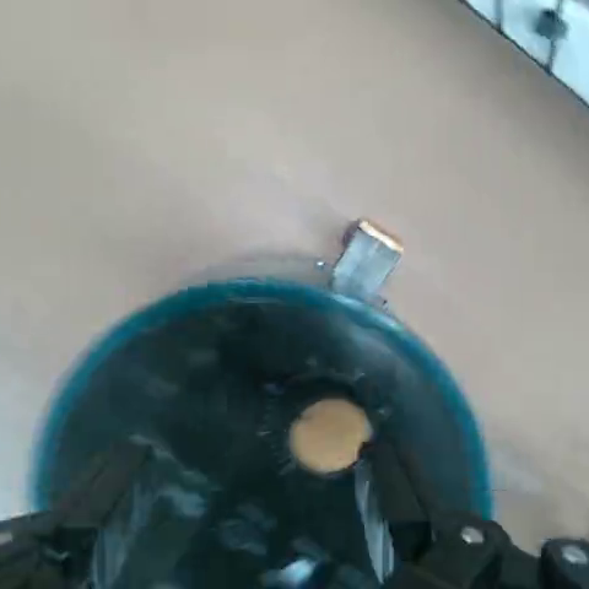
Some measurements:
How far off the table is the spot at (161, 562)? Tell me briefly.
The spot at (161, 562) is 0.26 m above the table.

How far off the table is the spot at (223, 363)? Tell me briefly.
The spot at (223, 363) is 0.26 m above the table.

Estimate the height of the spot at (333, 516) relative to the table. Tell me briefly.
Measured up from the table, the spot at (333, 516) is at 0.26 m.

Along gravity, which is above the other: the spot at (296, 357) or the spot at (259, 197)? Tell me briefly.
Of the spot at (296, 357) and the spot at (259, 197), the spot at (296, 357) is higher.

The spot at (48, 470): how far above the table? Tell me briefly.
Measured up from the table, the spot at (48, 470) is at 0.26 m.

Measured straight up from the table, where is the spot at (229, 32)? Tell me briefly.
Relative to the table, the height of the spot at (229, 32) is 0.00 m.

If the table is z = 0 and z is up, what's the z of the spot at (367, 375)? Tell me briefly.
The spot at (367, 375) is 0.26 m above the table.

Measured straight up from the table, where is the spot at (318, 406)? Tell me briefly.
Measured up from the table, the spot at (318, 406) is at 0.28 m.

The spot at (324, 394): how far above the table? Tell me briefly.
The spot at (324, 394) is 0.28 m above the table.

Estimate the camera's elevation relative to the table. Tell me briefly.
The lens's height over the table is 0.46 m.

